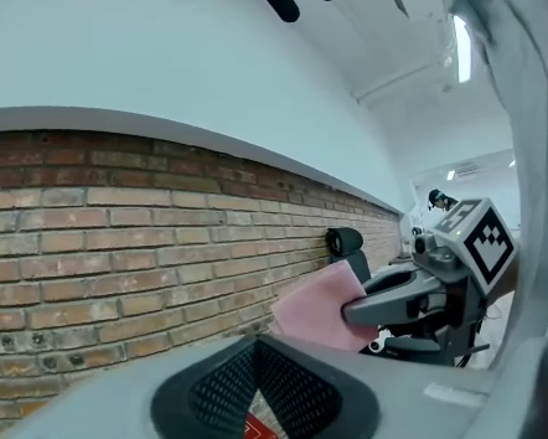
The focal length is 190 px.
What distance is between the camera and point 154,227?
465 millimetres

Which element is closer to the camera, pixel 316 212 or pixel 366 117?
pixel 316 212

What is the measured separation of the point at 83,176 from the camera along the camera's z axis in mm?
350

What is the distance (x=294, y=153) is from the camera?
0.778 m

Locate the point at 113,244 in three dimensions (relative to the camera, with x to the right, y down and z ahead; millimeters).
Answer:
(-408, 54, 374)

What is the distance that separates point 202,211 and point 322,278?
0.498 metres

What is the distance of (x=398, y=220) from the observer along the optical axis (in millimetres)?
2964

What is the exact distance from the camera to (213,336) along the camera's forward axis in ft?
1.636

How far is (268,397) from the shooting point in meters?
0.073

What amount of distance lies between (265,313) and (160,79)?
85.7cm

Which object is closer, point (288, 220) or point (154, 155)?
point (154, 155)

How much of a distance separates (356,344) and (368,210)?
6.055 feet

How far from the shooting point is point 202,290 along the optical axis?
20.41 inches

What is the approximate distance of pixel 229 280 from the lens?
1.949 ft

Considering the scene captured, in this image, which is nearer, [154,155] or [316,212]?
[154,155]

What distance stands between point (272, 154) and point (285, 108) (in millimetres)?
307

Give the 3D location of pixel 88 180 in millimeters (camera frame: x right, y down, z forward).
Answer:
(-481, -122, 359)

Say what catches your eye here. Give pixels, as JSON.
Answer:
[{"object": "pale plain wall", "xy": [99, 30]}]
